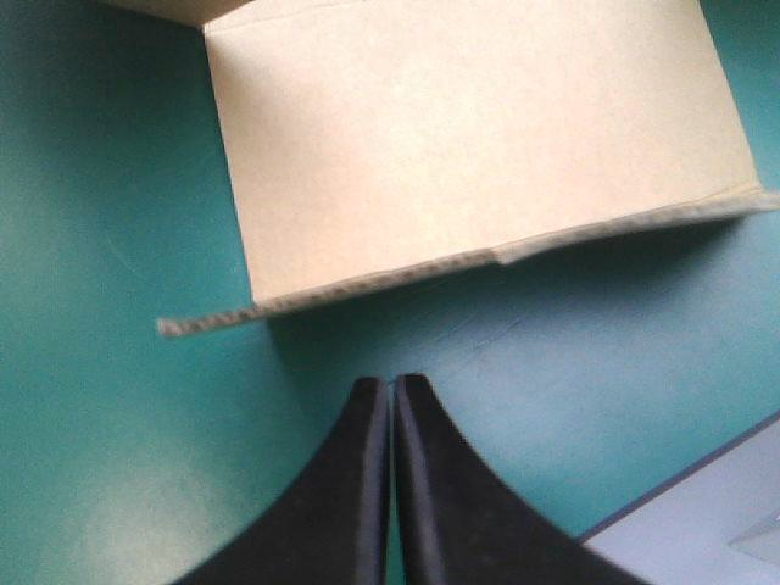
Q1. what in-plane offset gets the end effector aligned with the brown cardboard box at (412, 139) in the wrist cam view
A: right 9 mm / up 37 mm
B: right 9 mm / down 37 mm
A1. A

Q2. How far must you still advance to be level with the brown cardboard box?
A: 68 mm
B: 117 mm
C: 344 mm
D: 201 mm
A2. B

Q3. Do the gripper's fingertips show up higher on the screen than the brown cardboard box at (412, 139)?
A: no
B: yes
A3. A

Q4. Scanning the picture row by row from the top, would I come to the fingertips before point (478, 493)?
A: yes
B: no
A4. A

